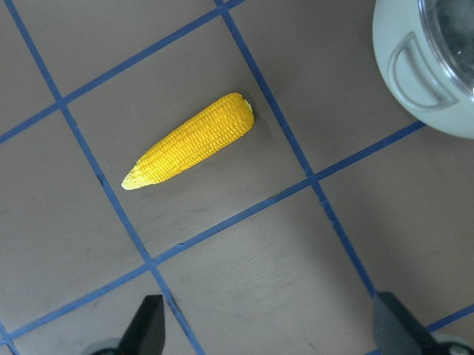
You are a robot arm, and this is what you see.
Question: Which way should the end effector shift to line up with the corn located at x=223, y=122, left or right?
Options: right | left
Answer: left

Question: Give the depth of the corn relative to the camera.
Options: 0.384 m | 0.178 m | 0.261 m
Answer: 0.384 m

